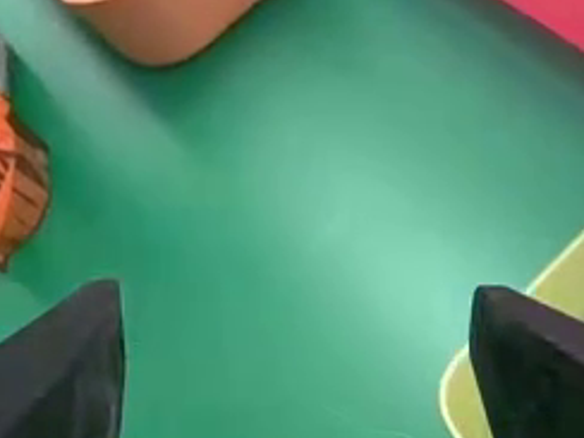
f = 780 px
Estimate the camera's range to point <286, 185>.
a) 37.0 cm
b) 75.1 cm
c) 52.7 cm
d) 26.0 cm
a) 37.0 cm
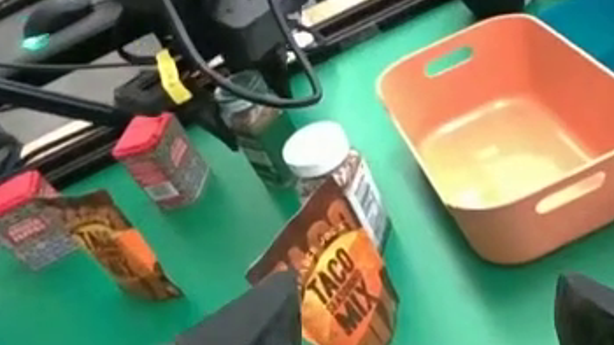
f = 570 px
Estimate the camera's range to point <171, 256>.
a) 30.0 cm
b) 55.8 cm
b) 55.8 cm
